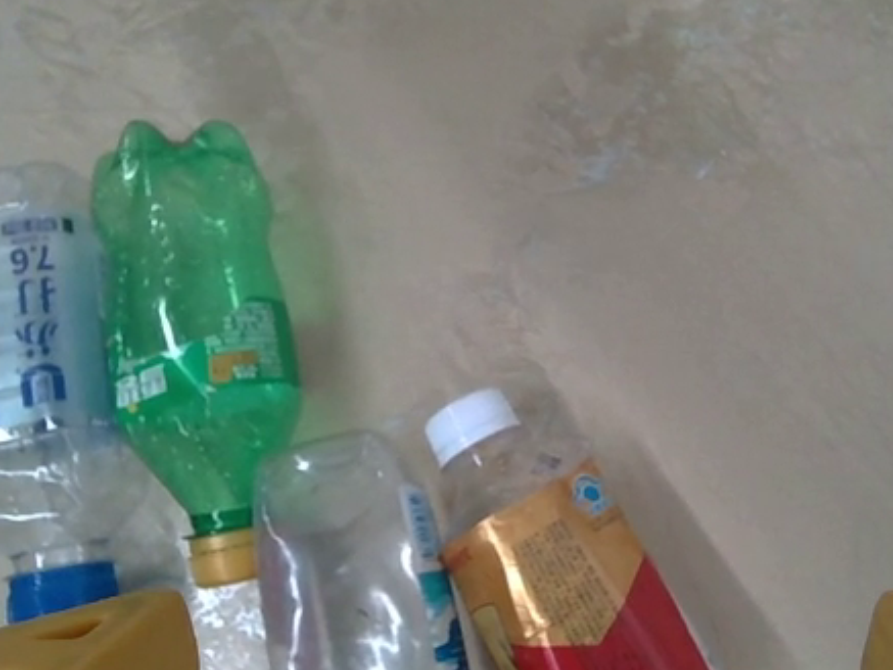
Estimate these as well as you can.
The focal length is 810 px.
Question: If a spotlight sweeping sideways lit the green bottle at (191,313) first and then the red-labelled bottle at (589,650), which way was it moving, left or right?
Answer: right

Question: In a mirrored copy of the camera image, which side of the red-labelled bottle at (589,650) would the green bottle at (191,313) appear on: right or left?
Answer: right

